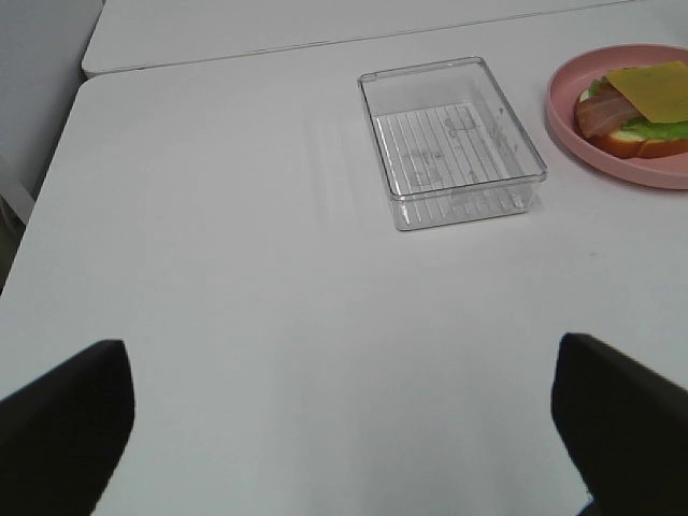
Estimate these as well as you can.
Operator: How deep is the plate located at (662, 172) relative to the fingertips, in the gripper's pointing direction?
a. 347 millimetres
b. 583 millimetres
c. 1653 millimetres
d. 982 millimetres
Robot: a.
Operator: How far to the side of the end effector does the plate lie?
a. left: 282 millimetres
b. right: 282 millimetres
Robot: b.
